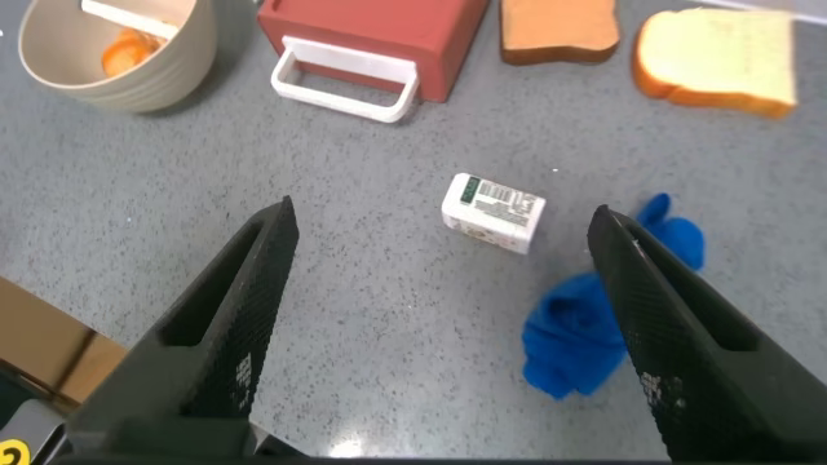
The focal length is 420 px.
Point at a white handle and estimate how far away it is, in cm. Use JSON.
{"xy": [357, 62], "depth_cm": 42.5}
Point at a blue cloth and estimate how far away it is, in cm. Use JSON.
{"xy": [573, 340], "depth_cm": 29.7}
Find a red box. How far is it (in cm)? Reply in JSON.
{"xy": [420, 31], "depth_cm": 37.8}
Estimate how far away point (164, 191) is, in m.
0.46
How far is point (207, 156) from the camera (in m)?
0.47
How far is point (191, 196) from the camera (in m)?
0.46
